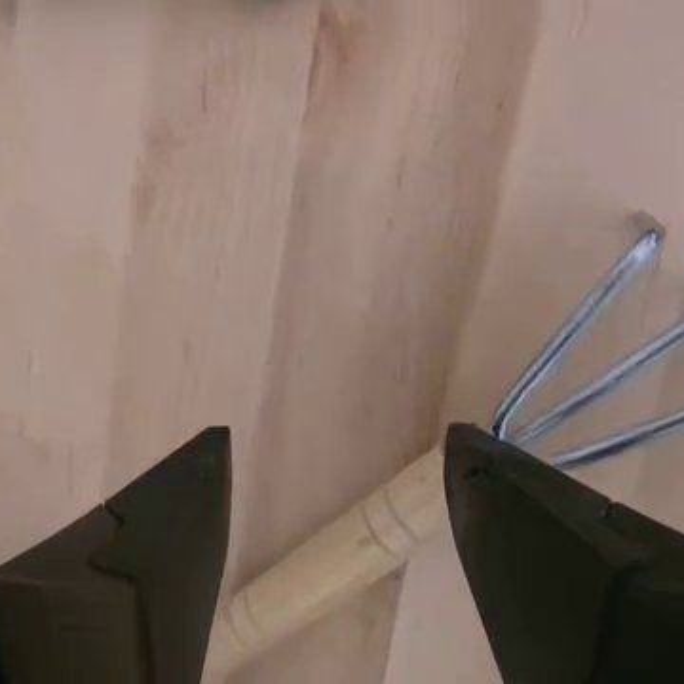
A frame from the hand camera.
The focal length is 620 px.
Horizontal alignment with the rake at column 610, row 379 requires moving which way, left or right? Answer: Right.
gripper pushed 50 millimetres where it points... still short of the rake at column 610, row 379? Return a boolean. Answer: False
